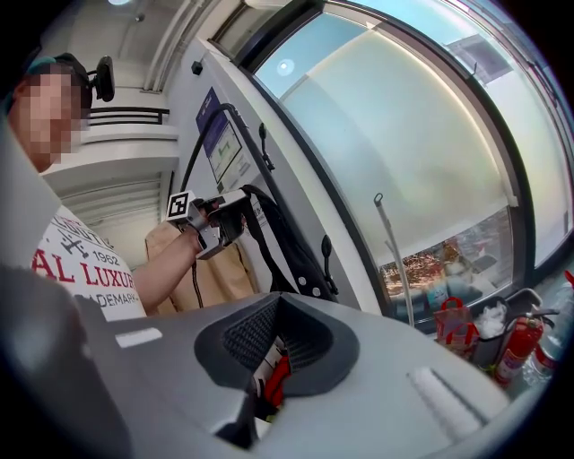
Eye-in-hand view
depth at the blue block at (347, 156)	Blue block not found
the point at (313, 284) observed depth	25.2 centimeters
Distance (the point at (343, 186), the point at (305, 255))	59.3 centimeters
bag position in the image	(287, 251)
